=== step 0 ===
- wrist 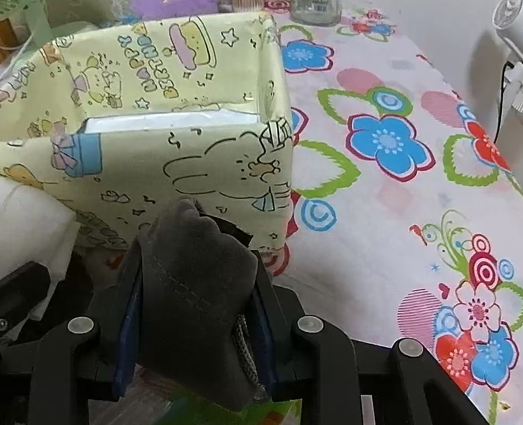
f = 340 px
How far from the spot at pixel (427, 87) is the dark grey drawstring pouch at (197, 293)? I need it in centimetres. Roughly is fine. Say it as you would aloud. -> Thirty-five centimetres.
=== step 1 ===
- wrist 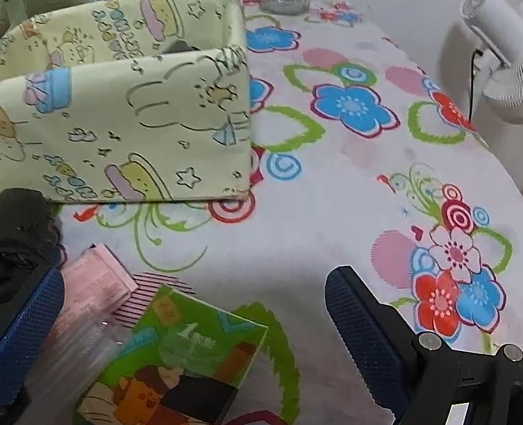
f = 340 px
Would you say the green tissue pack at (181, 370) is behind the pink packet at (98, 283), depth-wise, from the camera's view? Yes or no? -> No.
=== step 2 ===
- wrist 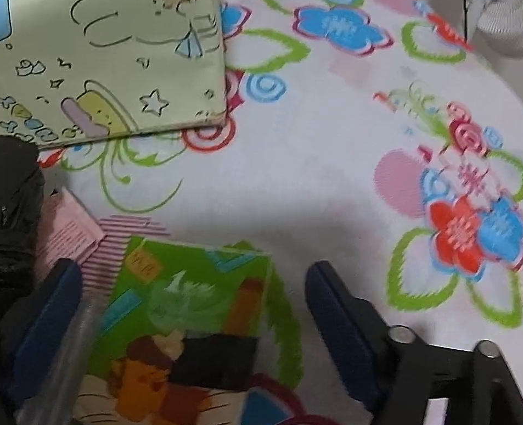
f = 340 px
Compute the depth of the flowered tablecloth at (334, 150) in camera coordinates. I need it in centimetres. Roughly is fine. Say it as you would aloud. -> Seventeen centimetres.
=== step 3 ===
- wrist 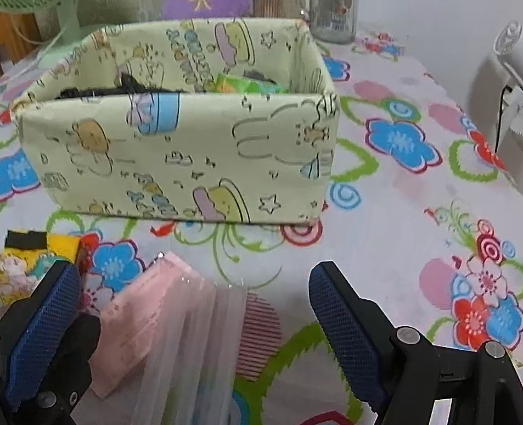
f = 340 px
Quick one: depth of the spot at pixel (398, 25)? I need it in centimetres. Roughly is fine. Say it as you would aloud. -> Fifty-seven centimetres.
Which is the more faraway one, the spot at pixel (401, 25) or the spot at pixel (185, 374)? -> The spot at pixel (401, 25).
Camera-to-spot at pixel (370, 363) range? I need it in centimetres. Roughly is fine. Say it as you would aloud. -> Eight centimetres.
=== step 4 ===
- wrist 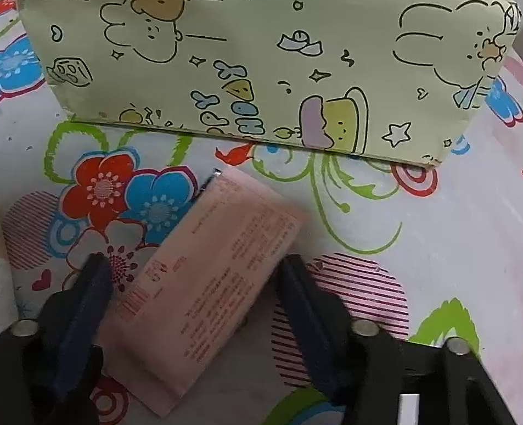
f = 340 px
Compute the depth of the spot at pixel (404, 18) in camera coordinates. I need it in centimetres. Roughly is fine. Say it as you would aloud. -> Nine centimetres.
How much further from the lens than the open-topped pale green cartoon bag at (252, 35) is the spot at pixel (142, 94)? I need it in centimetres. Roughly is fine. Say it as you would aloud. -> Three centimetres.
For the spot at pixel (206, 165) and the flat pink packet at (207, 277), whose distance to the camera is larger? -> The spot at pixel (206, 165).
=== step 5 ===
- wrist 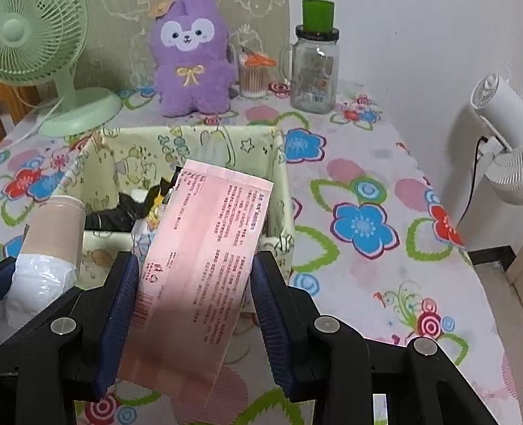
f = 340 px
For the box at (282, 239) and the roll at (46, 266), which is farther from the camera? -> The box.
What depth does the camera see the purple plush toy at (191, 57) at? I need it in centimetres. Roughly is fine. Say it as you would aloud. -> Forty-nine centimetres.
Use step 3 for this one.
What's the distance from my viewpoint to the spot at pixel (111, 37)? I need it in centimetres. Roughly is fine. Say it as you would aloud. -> Twenty-six centimetres.
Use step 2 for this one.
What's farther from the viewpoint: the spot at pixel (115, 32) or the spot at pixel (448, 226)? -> The spot at pixel (448, 226).
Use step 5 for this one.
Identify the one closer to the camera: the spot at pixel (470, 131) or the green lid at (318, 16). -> The green lid at (318, 16).
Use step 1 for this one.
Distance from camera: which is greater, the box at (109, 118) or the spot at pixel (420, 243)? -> The spot at pixel (420, 243).
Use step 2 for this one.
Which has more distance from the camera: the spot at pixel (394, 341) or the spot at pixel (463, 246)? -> The spot at pixel (463, 246).
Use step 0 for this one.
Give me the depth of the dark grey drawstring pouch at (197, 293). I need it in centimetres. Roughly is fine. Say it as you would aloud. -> Nine centimetres.
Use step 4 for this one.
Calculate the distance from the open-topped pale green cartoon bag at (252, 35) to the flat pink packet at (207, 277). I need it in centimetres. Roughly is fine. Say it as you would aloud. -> Eight centimetres.
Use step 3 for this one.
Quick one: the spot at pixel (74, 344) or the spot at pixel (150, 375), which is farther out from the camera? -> The spot at pixel (150, 375).
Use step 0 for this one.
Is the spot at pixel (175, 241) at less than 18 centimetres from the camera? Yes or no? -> Yes.
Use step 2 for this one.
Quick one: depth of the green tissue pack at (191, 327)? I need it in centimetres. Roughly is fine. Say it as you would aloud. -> Ten centimetres.
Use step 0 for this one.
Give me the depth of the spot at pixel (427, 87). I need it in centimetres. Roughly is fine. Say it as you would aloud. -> Thirty-three centimetres.
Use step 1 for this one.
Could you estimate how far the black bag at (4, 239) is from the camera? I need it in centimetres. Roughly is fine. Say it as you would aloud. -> Fourteen centimetres.
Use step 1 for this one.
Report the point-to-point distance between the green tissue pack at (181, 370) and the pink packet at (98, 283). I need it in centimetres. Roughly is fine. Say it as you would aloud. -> Seven centimetres.
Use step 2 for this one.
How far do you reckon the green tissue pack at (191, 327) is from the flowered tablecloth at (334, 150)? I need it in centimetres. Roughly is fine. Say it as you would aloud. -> Eleven centimetres.
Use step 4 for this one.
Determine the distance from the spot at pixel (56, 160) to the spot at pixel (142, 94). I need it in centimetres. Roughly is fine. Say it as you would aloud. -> Six centimetres.
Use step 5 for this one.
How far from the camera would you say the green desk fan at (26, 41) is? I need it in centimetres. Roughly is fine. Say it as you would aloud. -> Thirty-four centimetres.
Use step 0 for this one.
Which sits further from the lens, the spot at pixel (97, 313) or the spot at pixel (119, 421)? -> The spot at pixel (119, 421).
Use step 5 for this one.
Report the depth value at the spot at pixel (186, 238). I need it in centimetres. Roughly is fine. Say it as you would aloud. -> Twelve centimetres.
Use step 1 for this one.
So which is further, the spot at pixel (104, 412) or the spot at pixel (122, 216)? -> The spot at pixel (122, 216).
